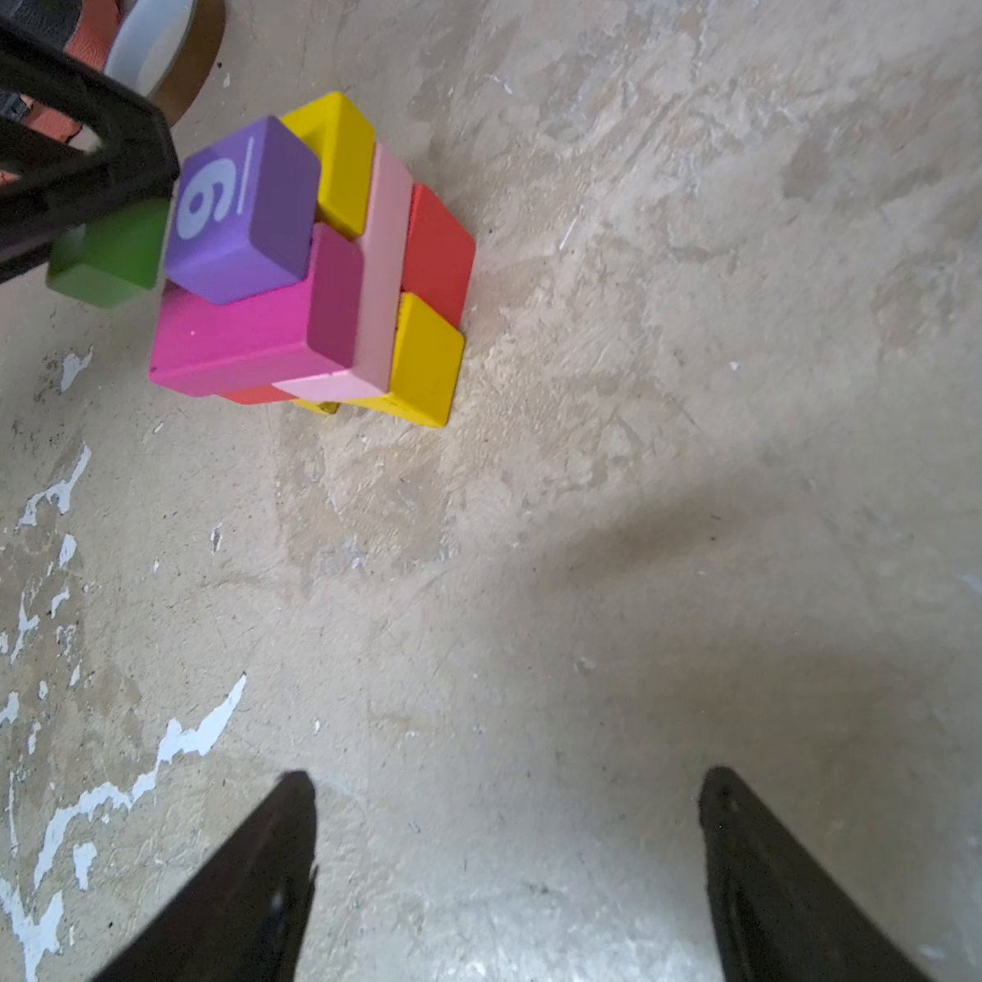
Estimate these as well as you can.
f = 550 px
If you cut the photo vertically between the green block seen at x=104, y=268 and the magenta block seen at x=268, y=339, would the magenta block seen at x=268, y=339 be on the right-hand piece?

yes

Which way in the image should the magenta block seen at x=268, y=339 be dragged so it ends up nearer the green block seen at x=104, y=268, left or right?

left

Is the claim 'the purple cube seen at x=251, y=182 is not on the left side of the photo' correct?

no

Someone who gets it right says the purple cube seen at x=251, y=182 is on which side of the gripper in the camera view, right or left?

left

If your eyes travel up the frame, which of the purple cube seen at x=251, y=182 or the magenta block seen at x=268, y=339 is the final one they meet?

the purple cube

